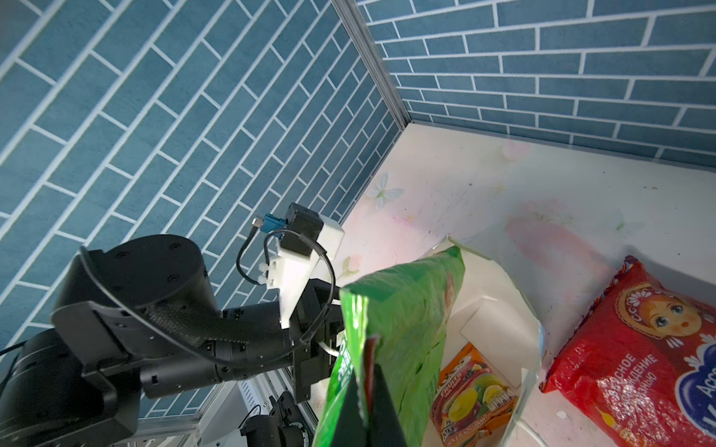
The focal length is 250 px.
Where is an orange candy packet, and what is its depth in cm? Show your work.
Position in the image: (473, 390)
Edges: (434, 427), (496, 375)
Span in the image = √((496 − 434)² + (427 − 375)²) = 81 px
Actual span ≈ 10.9 cm
Depth = focal length × actual span / span in the image = 250 × 10.9 / 81 = 33.6 cm
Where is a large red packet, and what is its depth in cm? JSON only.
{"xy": [635, 356], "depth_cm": 28.8}
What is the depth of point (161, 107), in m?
0.42
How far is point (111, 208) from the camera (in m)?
0.43
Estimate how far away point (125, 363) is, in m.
0.17
